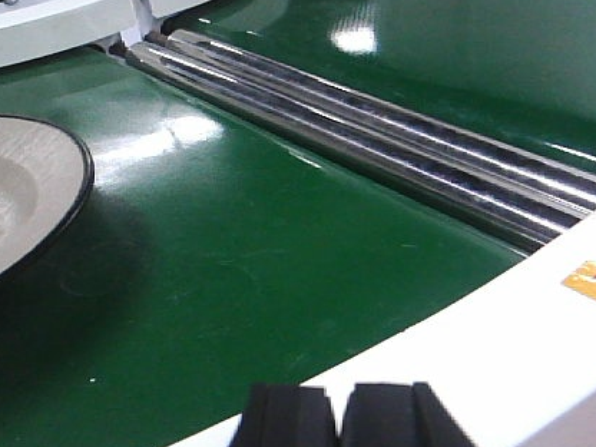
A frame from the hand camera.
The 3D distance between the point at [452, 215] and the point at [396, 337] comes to 0.138m.
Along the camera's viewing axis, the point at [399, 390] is 0.107m out.
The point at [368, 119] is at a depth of 0.485m.
